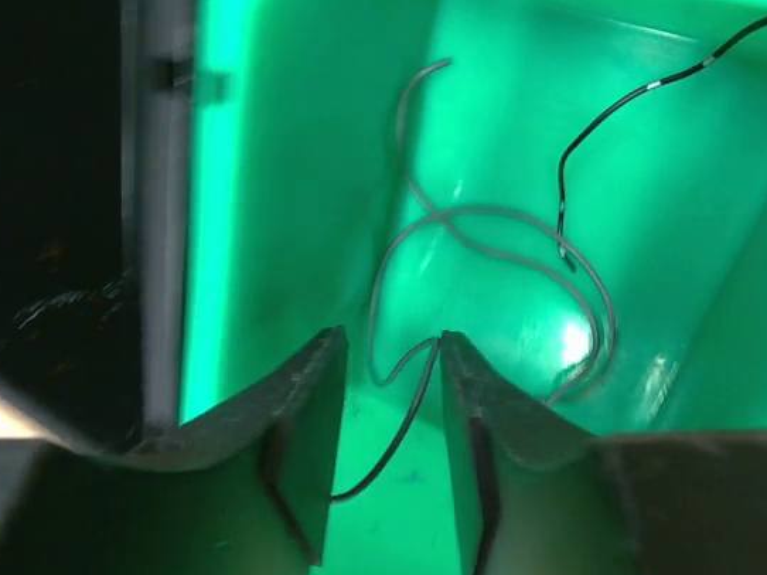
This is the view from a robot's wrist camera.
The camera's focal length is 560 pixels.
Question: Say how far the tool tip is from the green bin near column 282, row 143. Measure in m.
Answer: 0.059m from the fingertips.

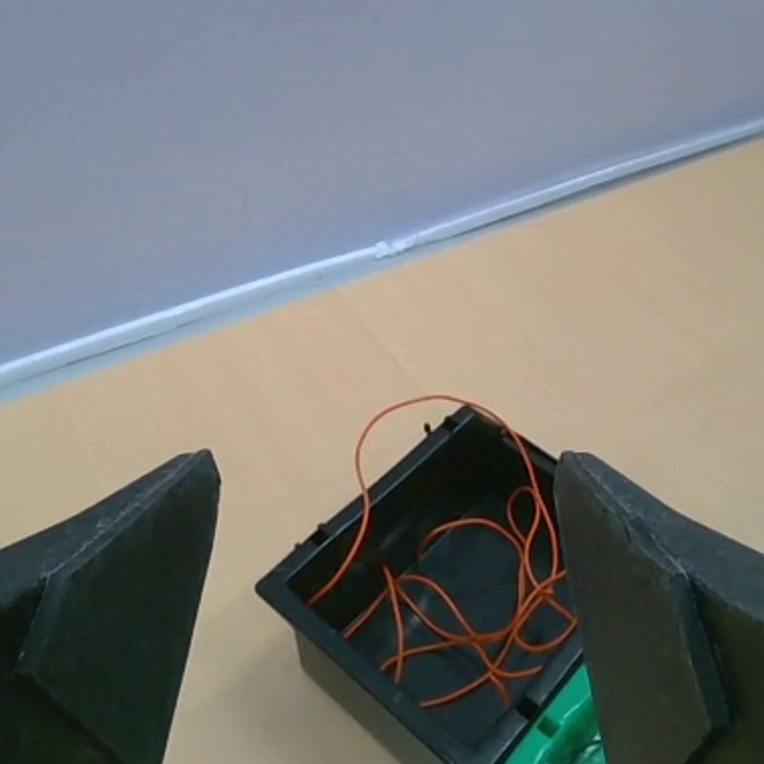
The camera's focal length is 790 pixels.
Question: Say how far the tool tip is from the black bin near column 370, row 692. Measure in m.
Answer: 0.183m from the fingertips.

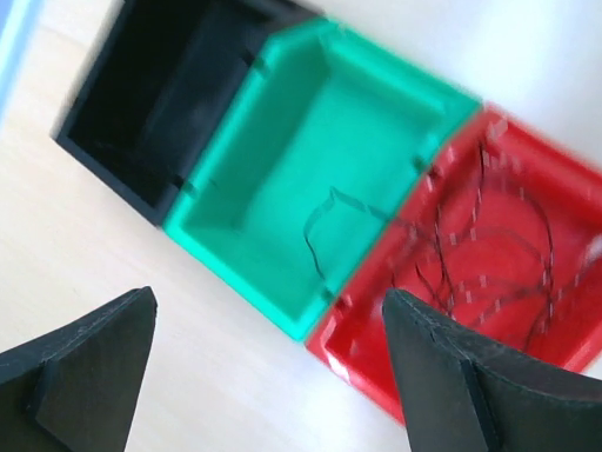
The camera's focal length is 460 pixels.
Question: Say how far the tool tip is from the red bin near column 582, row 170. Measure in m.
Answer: 0.204m from the fingertips.

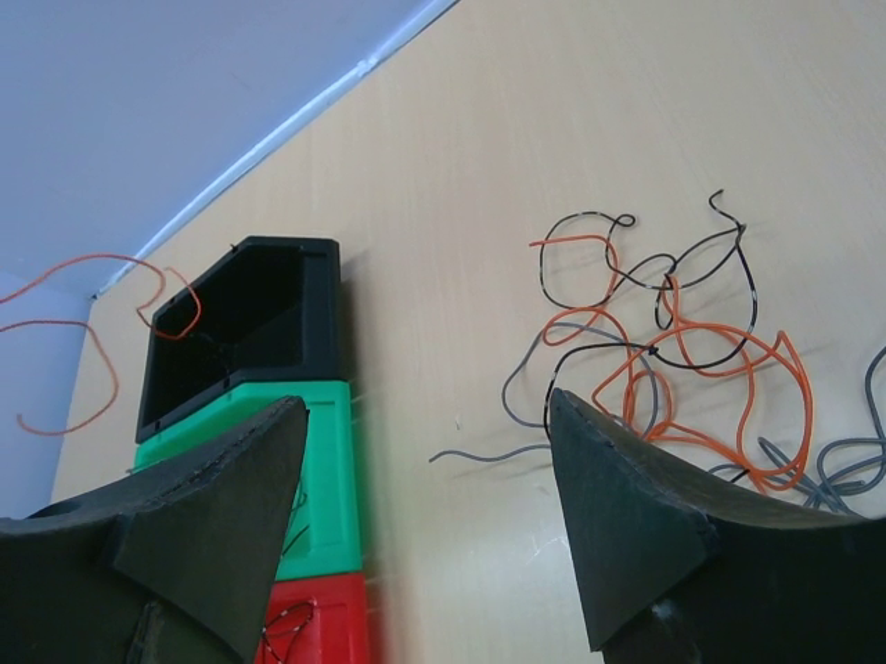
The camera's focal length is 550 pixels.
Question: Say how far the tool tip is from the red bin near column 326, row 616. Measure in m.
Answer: 0.209m from the fingertips.

